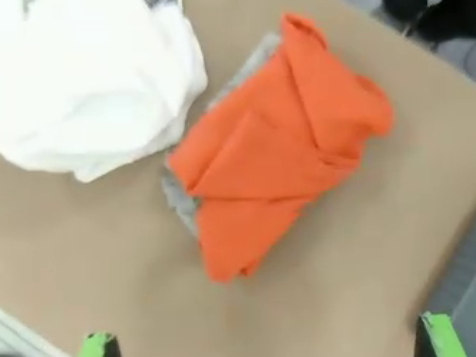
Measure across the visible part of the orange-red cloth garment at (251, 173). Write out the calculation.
Actual size: about 25.5 cm
Endpoints: (199, 235), (344, 64)
Apparent size = sqrt((344 - 199)^2 + (235 - 64)^2) = 224 px
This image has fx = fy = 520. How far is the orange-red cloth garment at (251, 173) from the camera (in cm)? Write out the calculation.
Depth = focal length * actual size / apparent size = 520 * 25.5 / 224 = 59.2 cm
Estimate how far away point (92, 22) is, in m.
0.499
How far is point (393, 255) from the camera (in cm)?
65.8
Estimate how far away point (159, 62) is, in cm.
54.8
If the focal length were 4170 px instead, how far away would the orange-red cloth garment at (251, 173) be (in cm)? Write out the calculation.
Depth = focal length * actual size / apparent size = 4170 * 25.5 / 224 = 474.7 cm
